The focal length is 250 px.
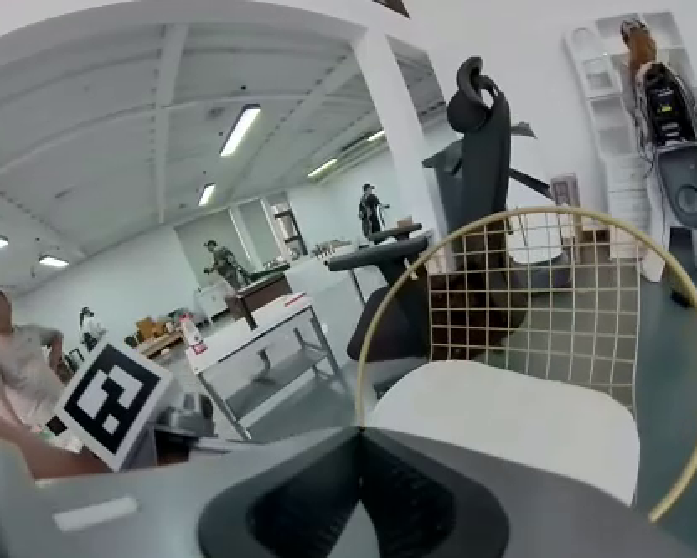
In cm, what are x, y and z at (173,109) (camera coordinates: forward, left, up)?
(192.7, 164.6, 162.5)

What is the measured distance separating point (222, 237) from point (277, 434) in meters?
5.407

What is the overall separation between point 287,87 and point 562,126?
2922 millimetres

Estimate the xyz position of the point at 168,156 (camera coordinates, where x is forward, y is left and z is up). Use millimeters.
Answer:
(2944, 2454, 1714)

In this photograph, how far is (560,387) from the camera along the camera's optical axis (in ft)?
0.994

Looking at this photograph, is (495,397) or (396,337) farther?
(396,337)

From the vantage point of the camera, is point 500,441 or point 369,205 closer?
point 500,441

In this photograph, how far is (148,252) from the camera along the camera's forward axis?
4.808 meters

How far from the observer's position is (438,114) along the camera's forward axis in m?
4.425

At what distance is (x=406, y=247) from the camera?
0.528 m

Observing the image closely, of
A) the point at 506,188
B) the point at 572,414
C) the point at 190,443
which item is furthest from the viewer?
the point at 506,188

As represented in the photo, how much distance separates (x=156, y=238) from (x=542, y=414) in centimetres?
659.0

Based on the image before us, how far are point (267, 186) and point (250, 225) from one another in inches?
37.25

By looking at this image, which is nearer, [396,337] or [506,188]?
[506,188]

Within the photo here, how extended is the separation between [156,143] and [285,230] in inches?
135.04

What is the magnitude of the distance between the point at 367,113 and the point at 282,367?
14.806 ft

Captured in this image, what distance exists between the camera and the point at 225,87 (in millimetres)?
2193

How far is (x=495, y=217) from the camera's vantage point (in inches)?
16.79

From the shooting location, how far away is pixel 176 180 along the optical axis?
3.733 metres

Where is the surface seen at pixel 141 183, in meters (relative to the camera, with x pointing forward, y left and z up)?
(3.196, 3.135, 1.513)

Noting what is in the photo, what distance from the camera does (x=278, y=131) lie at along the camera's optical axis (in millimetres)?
3747

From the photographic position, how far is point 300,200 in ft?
18.089

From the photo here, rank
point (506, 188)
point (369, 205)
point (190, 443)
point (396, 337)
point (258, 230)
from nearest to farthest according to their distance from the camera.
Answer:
1. point (190, 443)
2. point (506, 188)
3. point (396, 337)
4. point (369, 205)
5. point (258, 230)
